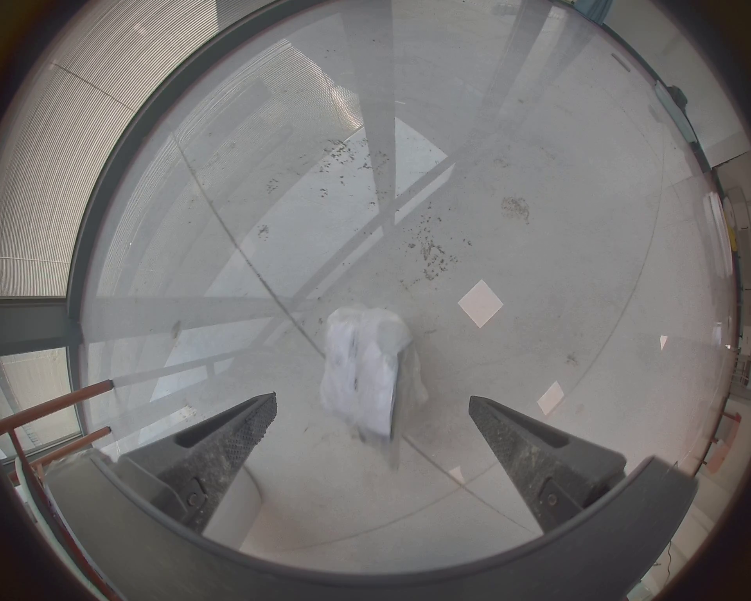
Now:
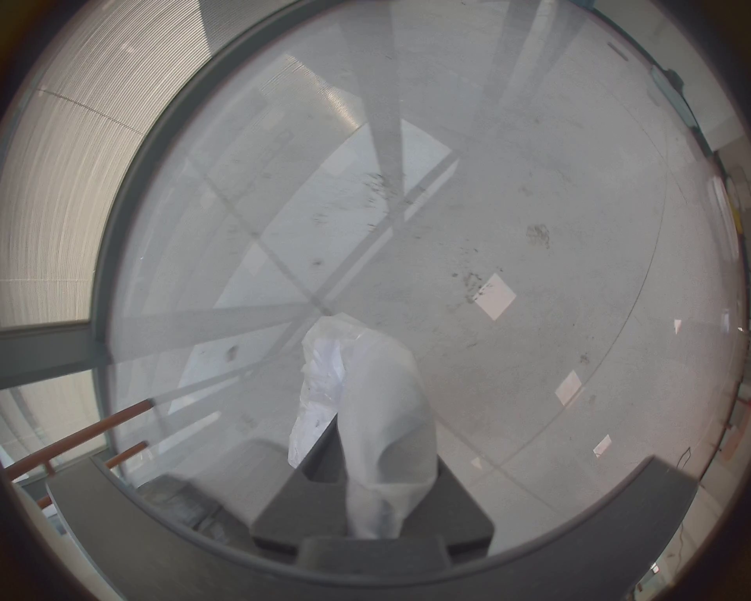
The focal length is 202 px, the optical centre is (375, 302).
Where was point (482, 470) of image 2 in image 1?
[447, 489]
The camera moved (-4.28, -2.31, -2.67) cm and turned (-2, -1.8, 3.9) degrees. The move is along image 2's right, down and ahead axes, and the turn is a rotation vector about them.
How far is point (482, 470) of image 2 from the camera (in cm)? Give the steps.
Same point in image 1: (447, 489)
Lens distortion: too large to triangulate
Depth ≈ 21.7 cm
